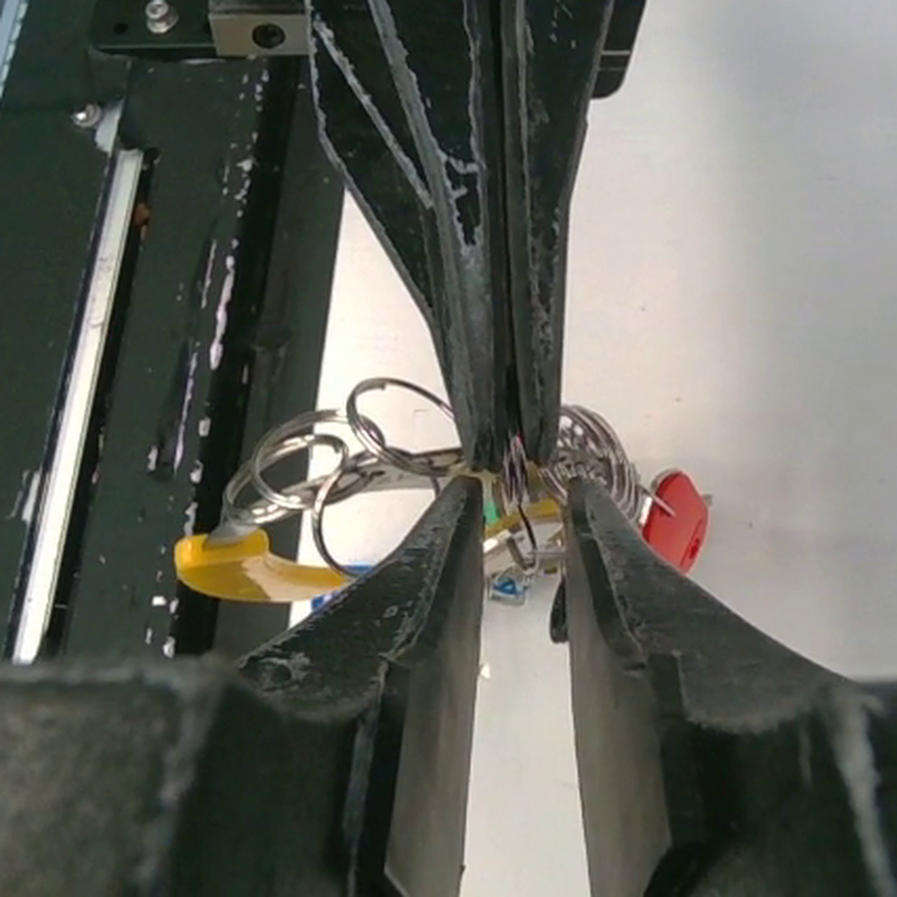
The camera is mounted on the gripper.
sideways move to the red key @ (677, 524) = 0.05 meters to the right
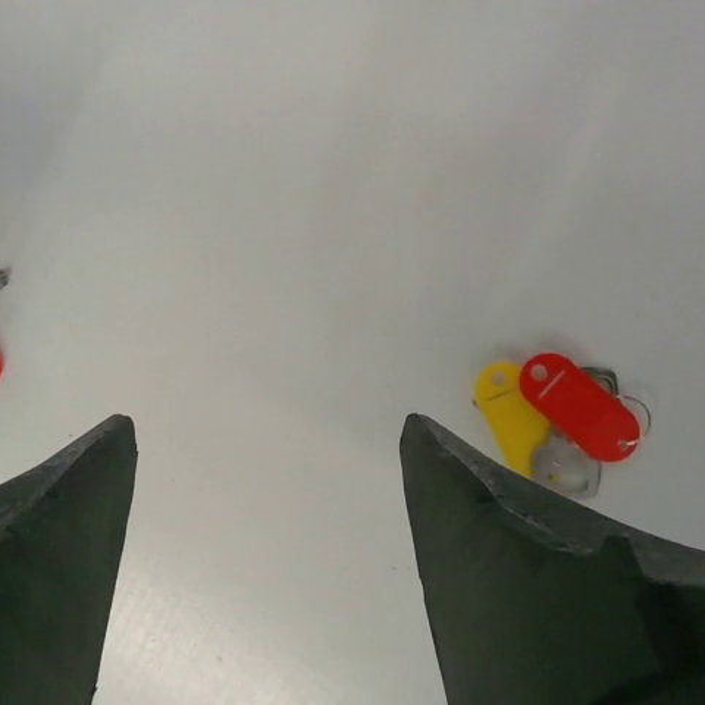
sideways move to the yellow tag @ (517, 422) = 0.09 meters to the right
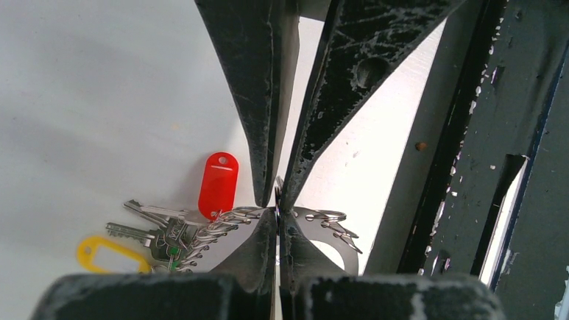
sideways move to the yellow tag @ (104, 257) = 0.12 meters to the left
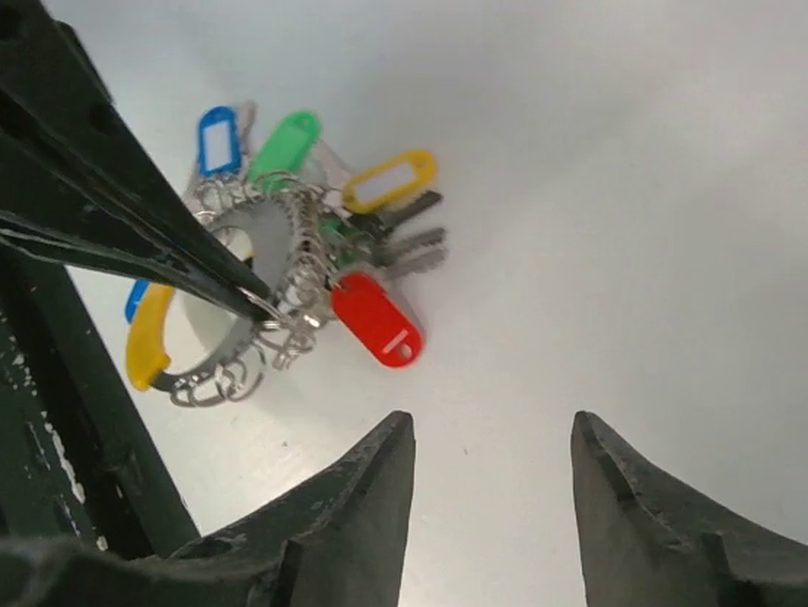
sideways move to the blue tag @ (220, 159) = 0.14 meters to the left
